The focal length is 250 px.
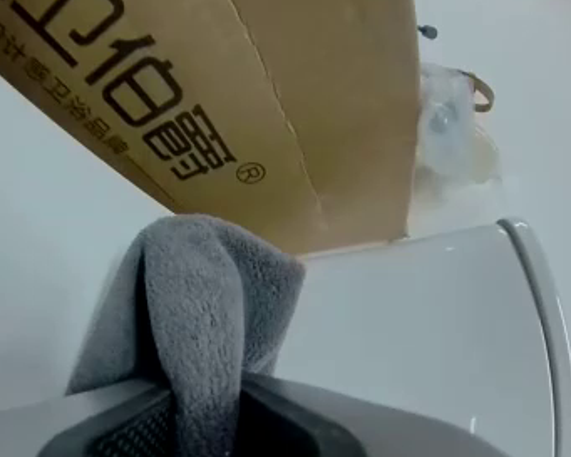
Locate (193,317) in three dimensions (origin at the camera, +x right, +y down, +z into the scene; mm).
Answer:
(-33, 33, 85)

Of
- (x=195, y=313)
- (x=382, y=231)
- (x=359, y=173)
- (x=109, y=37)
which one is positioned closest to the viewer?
(x=195, y=313)

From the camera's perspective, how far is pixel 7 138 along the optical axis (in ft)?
0.230

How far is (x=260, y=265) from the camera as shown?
10.8 cm

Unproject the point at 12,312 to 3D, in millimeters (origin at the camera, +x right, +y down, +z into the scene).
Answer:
(-112, 35, 62)

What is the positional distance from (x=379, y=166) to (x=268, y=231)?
0.602ft

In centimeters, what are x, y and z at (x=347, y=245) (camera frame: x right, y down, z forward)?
(11.0, 2.9, 46.3)

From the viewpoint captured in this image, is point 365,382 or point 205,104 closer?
point 365,382

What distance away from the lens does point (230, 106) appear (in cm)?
22.3

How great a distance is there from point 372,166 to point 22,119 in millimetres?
324

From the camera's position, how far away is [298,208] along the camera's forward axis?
362 millimetres

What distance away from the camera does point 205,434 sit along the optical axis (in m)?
0.071

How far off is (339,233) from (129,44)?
375mm

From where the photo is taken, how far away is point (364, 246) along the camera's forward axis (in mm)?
463

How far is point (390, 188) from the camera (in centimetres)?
34.1

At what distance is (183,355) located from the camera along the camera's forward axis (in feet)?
0.256

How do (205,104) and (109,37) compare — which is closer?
(109,37)

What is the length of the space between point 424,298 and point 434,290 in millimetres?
11

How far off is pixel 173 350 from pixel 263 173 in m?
0.248

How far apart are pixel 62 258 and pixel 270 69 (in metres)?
0.210

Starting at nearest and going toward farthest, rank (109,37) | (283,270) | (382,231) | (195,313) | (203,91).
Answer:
(195,313) → (283,270) → (109,37) → (203,91) → (382,231)

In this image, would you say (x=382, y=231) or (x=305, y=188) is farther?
(x=382, y=231)

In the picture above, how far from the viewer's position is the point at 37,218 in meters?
0.082
